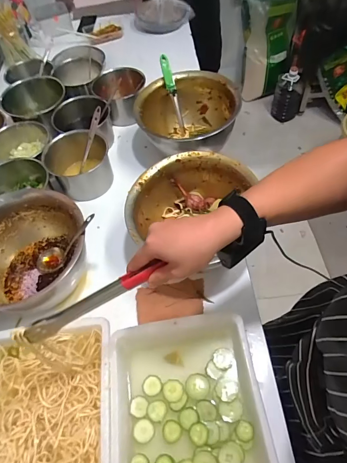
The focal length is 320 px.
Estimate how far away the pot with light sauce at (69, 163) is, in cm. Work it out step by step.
Edge pixels: (78, 130), (78, 201)
True size ≈ 19.8 cm
Size in pixels = 201 − 130 = 71 px
Distance from the camera = focal length × true size ÷ size in pixels = 320 × 19.8 ÷ 71 = 89.2 cm
